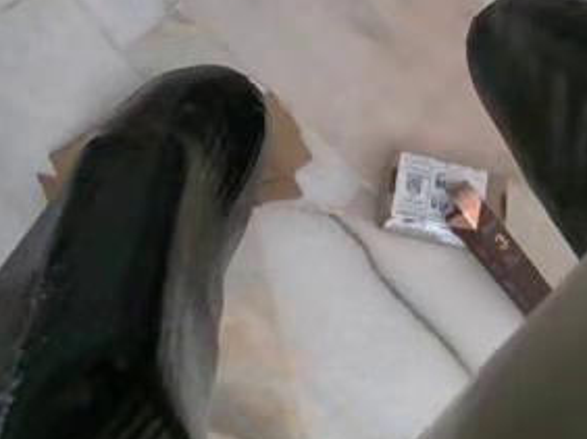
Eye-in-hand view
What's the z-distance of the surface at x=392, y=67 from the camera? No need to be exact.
38 inches
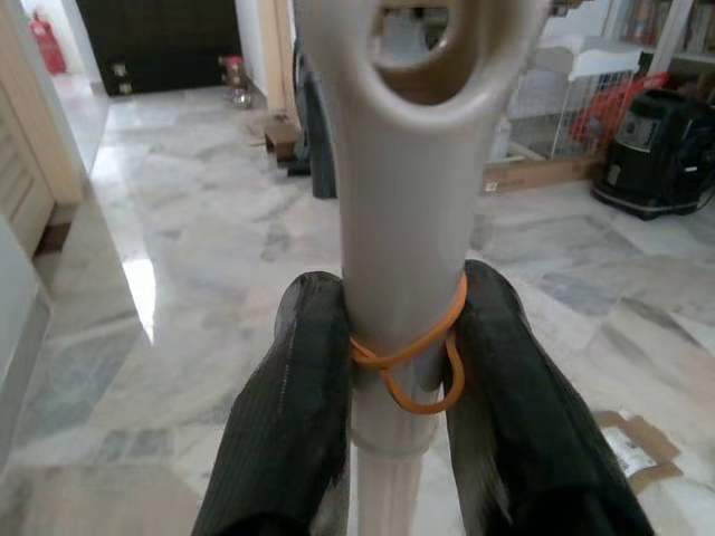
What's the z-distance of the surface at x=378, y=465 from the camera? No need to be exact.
4 inches
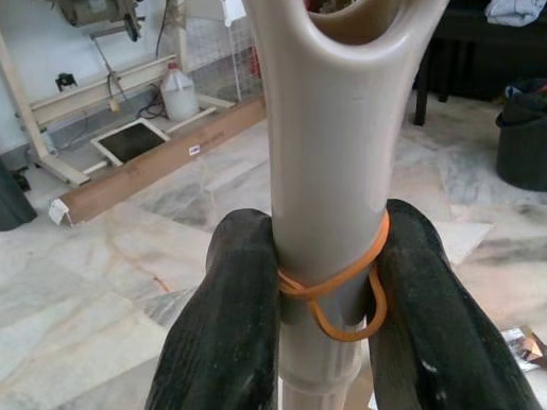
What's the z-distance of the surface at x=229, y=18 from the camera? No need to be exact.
68 inches
